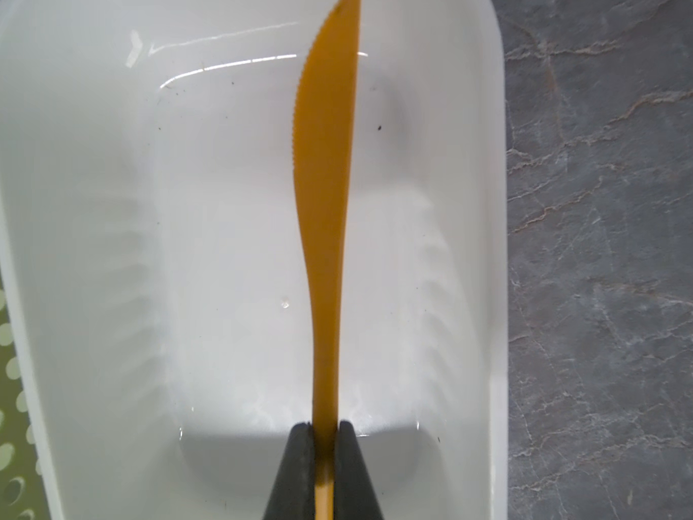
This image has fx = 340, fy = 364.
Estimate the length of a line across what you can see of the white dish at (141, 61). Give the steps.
Physical span ≈ 16.2 cm
Edges: (1, 266), (505, 266)
Apparent span = 505 - 1 = 504 px
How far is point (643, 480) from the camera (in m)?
0.171
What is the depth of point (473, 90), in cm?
9.8
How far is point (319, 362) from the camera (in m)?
0.086
